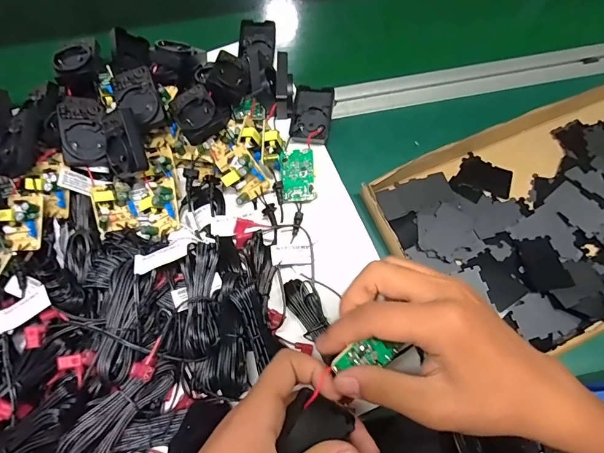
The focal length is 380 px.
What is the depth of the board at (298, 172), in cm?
38.5
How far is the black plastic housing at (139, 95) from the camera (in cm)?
36.6
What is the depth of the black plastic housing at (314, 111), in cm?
40.6
